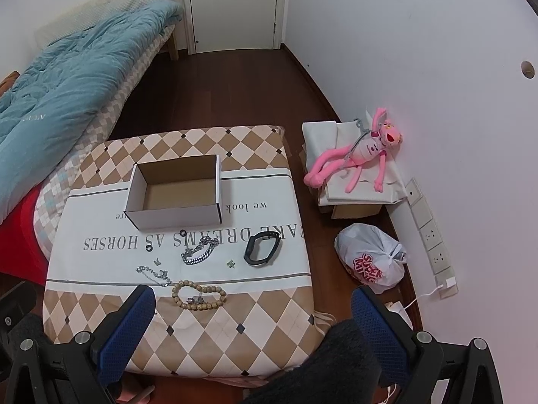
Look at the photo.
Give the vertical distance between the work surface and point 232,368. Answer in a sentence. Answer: Its height is 0.0 centimetres.
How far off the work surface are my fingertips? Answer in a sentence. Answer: The tips are 26.8 centimetres up.
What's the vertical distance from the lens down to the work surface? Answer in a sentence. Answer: It's 39.9 centimetres up.
